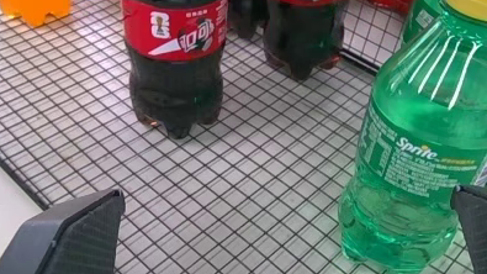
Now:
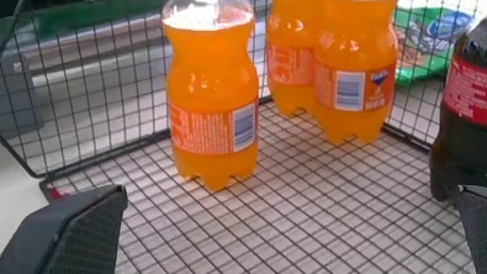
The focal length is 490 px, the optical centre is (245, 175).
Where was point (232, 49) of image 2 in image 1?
out of view
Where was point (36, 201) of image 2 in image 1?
out of view
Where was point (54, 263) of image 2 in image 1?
on the gripper
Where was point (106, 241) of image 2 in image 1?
on the gripper
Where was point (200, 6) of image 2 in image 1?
out of view
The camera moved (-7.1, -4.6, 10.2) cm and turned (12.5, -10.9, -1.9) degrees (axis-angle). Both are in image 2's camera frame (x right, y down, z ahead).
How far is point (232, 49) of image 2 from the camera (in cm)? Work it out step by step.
In image 1: out of view, so can't triangulate
Depth ≈ 29.5 cm
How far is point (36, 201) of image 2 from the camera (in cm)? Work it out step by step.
In image 1: out of view, so can't triangulate
Depth ≈ 34.4 cm
